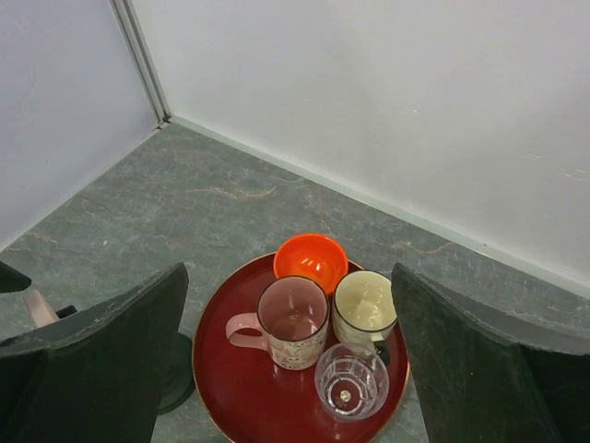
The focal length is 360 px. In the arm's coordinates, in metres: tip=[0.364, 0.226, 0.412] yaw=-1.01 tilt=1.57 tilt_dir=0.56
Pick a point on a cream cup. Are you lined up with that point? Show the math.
Cream cup: pixel (364, 305)
Going straight down, the gripper lands at: (301, 442)
Offset right in the picture ≈ 0.097 m
Offset up in the picture ≈ 0.174 m
Picture right, in the arm's axes = (cos(yaw), sin(yaw)) = (cos(-1.01), sin(-1.01)) = (0.532, -0.847)
Picture up, in the arm's axes = (-sin(yaw), cos(yaw)) = (0.847, 0.532)
Move = offset right × picture right + offset up × picture up = 0.097 × (0.532, -0.847) + 0.174 × (0.847, 0.532) = (0.199, 0.010) m
New position = tip + move = (0.364, 0.226) + (0.199, 0.010) = (0.563, 0.236) m
Length of the move = √(0.199² + 0.010²) = 0.199 m
Lined up (within 0.02 m)? 0.199 ≥ 0.02, so no
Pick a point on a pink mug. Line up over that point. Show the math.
Pink mug: pixel (290, 323)
Going straight down, the gripper lands at: (301, 442)
Offset right in the picture ≈ -0.012 m
Offset up in the picture ≈ 0.149 m
Picture right, in the arm's axes = (cos(yaw), sin(yaw)) = (cos(-1.01), sin(-1.01)) = (0.532, -0.847)
Picture up, in the arm's axes = (-sin(yaw), cos(yaw)) = (0.847, 0.532)
Move = offset right × picture right + offset up × picture up = -0.012 × (0.532, -0.847) + 0.149 × (0.847, 0.532) = (0.120, 0.089) m
New position = tip + move = (0.364, 0.226) + (0.120, 0.089) = (0.484, 0.315) m
Length of the move = √(0.120² + 0.089²) = 0.149 m
Already lined up (within 0.02 m)? 0.149 ≥ 0.02, so no
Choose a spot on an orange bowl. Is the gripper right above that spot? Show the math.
Orange bowl: pixel (311, 258)
Going straight down, the gripper lands at: (301, 442)
Offset right in the picture ≈ 0.020 m
Offset up in the picture ≈ 0.247 m
Picture right, in the arm's axes = (cos(yaw), sin(yaw)) = (cos(-1.01), sin(-1.01)) = (0.532, -0.847)
Picture up, in the arm's axes = (-sin(yaw), cos(yaw)) = (0.847, 0.532)
Move = offset right × picture right + offset up × picture up = 0.020 × (0.532, -0.847) + 0.247 × (0.847, 0.532) = (0.220, 0.114) m
New position = tip + move = (0.364, 0.226) + (0.220, 0.114) = (0.584, 0.340) m
Length of the move = √(0.220² + 0.114²) = 0.248 m
Lined up (within 0.02 m)? 0.248 ≥ 0.02, so no
